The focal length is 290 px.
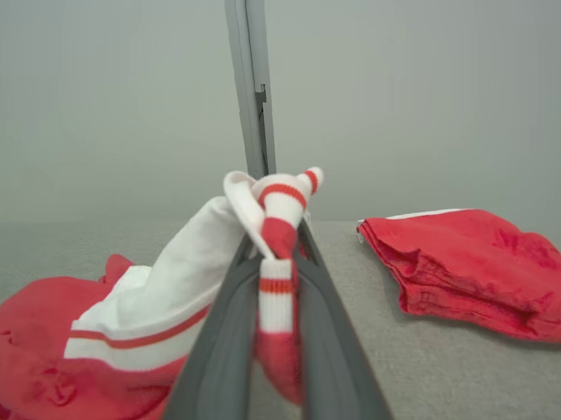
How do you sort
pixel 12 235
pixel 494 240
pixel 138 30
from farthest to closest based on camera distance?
pixel 138 30
pixel 12 235
pixel 494 240

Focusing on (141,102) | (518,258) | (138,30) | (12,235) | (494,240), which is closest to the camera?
(518,258)

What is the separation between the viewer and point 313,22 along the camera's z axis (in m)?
0.478

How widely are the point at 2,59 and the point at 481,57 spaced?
947 mm

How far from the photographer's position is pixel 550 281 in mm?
215

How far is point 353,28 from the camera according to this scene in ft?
1.560

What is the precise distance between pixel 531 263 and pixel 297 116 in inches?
17.30

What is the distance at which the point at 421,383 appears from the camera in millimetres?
185

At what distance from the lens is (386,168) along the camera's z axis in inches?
23.41

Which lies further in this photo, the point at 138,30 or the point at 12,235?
the point at 138,30

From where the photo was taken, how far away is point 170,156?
0.639 metres

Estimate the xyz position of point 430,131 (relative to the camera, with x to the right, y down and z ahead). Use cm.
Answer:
(29.2, -15.3, 54.5)

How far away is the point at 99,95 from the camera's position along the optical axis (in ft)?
1.936

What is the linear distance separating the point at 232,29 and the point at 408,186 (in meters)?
0.465

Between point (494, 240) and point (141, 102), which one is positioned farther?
point (141, 102)

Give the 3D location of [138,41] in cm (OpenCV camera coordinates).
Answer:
(-26.9, -32.0, 52.7)

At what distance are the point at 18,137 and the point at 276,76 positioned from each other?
64.5 centimetres

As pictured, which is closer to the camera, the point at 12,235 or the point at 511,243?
the point at 511,243

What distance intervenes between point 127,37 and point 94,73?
109 mm

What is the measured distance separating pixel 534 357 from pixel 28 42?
0.896 m

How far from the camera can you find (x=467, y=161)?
1.855 feet

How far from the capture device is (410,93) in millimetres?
516

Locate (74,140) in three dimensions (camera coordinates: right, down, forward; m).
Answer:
(-0.478, -0.163, 0.650)
